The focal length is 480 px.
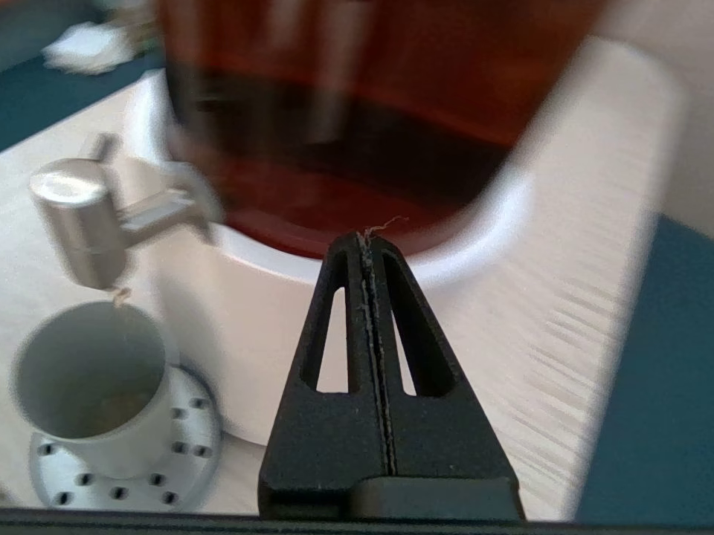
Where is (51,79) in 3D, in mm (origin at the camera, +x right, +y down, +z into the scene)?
(-651, -402, 963)

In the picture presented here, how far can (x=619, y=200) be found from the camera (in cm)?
61.9

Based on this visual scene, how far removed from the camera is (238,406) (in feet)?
0.97

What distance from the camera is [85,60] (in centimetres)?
98.7

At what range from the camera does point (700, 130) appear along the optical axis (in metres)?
0.97

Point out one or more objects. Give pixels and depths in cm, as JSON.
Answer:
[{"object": "cup", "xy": [92, 380], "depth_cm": 27.5}, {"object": "tap", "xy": [76, 224], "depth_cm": 15.2}]

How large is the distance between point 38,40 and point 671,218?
4.710 ft

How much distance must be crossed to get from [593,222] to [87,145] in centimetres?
59.2

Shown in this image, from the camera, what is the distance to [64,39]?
3.351 feet

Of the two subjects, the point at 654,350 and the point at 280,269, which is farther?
the point at 654,350

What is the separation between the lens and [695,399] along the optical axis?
2.644 feet

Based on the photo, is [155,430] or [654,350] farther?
[654,350]

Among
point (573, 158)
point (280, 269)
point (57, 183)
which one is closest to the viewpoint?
point (57, 183)

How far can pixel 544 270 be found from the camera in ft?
1.73

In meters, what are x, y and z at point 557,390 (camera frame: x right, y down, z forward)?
(0.177, 0.110, 0.441)

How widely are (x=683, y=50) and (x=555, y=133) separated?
435 millimetres

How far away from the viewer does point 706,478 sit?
2.389 feet

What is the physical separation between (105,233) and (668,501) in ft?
2.69
